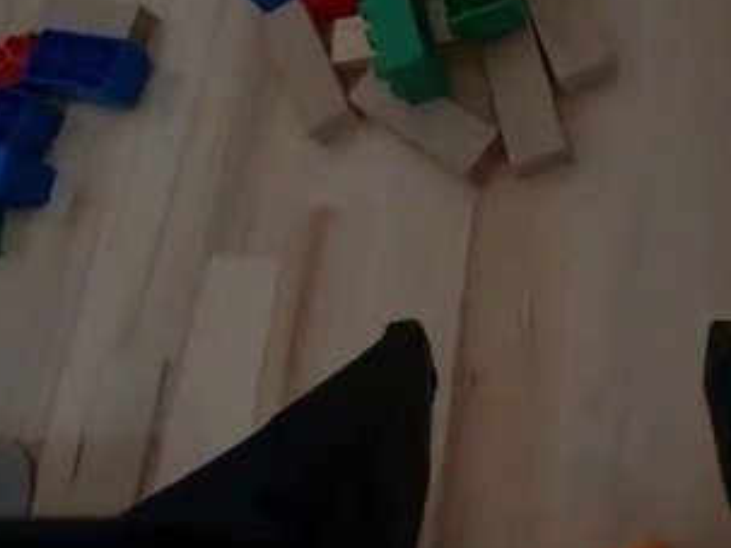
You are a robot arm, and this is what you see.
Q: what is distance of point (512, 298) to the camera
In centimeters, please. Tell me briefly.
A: Estimated at 32.1 centimetres.
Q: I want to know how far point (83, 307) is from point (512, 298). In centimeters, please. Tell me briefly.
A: About 22.7 centimetres.
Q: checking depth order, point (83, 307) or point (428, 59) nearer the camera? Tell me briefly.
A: Should be point (428, 59).
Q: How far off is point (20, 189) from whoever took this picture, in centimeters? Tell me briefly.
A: Maybe 44.6 centimetres.
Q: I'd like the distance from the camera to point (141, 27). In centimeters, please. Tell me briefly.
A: 44.9 centimetres from the camera.
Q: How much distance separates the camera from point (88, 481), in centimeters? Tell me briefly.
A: About 39.6 centimetres from the camera.
